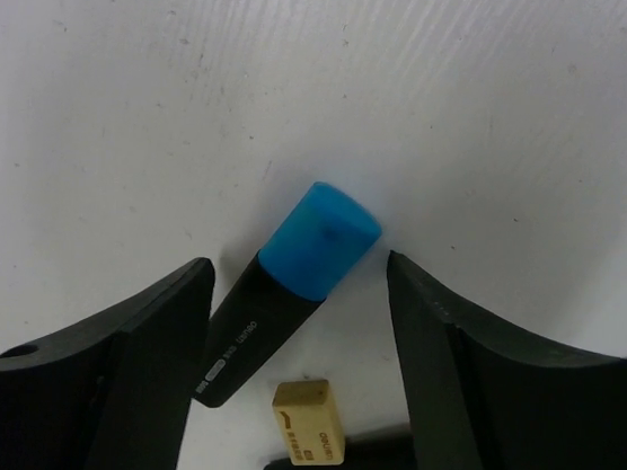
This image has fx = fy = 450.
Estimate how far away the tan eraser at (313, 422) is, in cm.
17.2
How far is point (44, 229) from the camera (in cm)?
16.8
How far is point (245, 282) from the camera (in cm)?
14.8
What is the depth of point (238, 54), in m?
0.132
